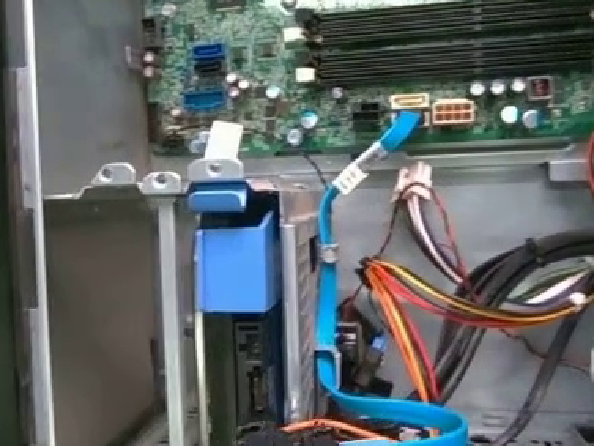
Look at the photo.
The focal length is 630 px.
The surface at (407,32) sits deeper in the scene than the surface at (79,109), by 4.3 centimetres.
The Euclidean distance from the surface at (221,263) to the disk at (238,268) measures 0.6 centimetres.
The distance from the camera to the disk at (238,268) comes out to 19.5 centimetres.
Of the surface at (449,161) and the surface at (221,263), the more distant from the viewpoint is the surface at (449,161).
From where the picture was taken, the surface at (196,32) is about 33.6 centimetres away.
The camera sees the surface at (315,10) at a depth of 32.5 centimetres.
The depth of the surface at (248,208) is 19.7 centimetres.
